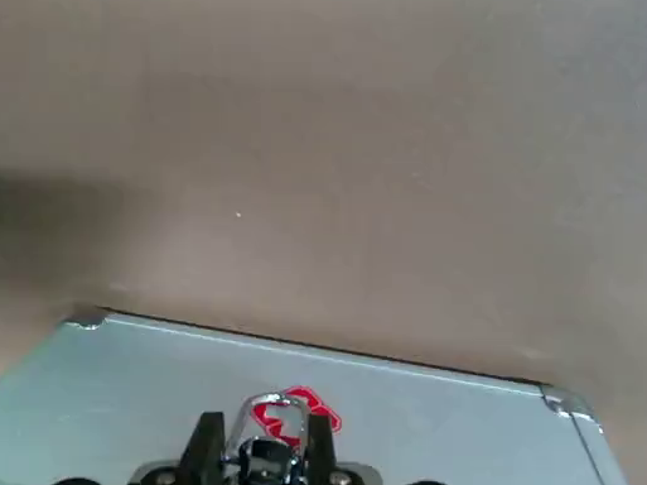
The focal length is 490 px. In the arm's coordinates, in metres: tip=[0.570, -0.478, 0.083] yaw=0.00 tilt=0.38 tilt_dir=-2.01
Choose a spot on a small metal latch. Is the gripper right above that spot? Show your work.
Small metal latch: at (259, 470)
Going straight down, the gripper lands at: (267, 439)
Gap right in the picture: about 0.001 m
Gap up in the picture: about 0.003 m
Picture right, in the arm's axes = (cos(yaw), sin(yaw)) = (cos(0.00), sin(0.00)) = (1.000, 0.000)
Picture up, in the arm's axes = (-sin(yaw), cos(yaw)) = (0.000, 1.000)
Move = gap right * picture right + gap up * picture up = 0.001 * (1.000, 0.000) + 0.003 * (0.000, 1.000) = (0.001, 0.003) m
Goal = tip + move = (0.570, -0.478) + (0.001, 0.003) = (0.571, -0.475) m
Length of the move = sqrt(0.001^2 + 0.003^2) = 0.003 m
Lined up (within 0.02 m)? 0.003 < 0.02, so yes
